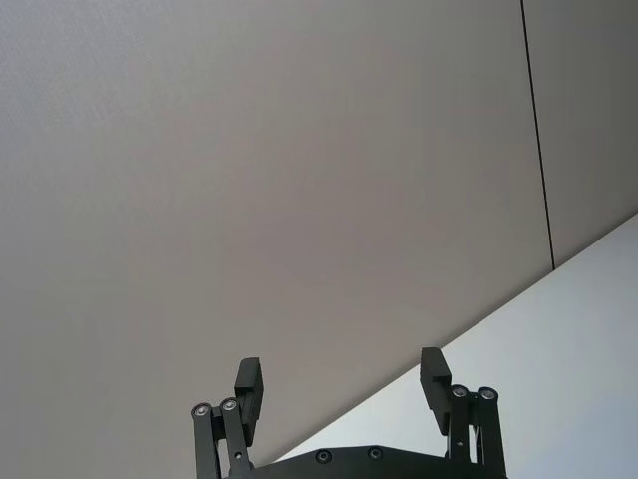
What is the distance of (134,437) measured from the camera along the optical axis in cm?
34.1

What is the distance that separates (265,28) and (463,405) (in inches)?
12.76

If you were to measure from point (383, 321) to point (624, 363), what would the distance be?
0.762 ft

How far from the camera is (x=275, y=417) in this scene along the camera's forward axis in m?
0.40

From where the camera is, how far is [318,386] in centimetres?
41.9

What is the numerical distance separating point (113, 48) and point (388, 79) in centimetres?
25.0

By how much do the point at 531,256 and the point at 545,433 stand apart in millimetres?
282

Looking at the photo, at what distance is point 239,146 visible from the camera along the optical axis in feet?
1.12

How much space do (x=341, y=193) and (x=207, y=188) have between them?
5.24 inches

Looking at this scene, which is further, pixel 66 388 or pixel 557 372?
pixel 557 372

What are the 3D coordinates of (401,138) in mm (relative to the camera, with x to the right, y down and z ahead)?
(89, -110, 418)

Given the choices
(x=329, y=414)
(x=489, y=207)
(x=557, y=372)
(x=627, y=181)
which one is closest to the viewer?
(x=557, y=372)

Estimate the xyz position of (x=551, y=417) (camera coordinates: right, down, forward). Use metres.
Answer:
(0.204, 0.153, 0.338)

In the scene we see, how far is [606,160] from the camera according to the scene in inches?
23.36

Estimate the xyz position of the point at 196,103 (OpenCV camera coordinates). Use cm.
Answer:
(-9.8, -11.2, 31.7)

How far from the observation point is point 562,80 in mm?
520

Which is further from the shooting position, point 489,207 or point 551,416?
point 489,207

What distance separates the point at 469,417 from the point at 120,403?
1.011ft

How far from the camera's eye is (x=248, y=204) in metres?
0.35

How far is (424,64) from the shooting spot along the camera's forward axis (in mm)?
415

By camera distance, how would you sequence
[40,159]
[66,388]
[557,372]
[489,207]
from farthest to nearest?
[489,207], [557,372], [66,388], [40,159]

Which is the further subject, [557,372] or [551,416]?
[557,372]

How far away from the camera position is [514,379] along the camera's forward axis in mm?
387
